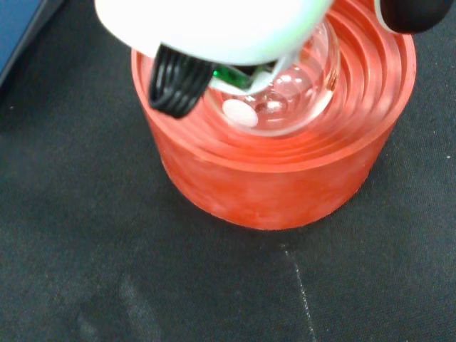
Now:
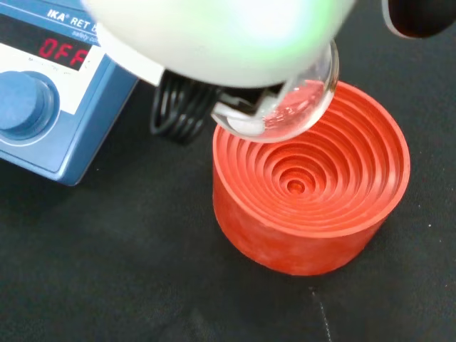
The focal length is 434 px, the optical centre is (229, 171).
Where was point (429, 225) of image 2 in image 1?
[448, 157]
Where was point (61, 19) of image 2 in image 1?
out of view
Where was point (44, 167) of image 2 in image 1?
out of view
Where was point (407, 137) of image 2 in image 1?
[418, 44]
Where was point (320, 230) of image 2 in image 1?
[281, 162]
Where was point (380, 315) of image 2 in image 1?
[378, 280]
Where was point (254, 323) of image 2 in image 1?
[206, 295]
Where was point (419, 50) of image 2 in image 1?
out of view
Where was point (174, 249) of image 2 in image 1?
[103, 202]
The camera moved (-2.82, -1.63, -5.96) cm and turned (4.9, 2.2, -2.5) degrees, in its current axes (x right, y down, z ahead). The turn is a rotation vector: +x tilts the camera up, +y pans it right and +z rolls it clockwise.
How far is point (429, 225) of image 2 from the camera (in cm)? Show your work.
Same point in image 1: (448, 157)
Lens distortion: small
With the camera's turn undone = (448, 157) rotated by (-4.9, -2.2, 2.5) degrees = (427, 203)
Disparity in y = 203 - 225 = -22 px
Pixels from centre = 203 - 171 = 32 px
Depth = (focal length * move down - pixels from centre * move ahead) / disparity = (434 * (-1.63) - 32 * (-5.96)) / (-22) = (-707.42 - (-190.72)) / (-22) = -516.7 / (-22) = 23.5 cm
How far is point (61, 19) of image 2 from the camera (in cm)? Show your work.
Same point in image 1: out of view, so can't triangulate
Depth ~ 24.0 cm
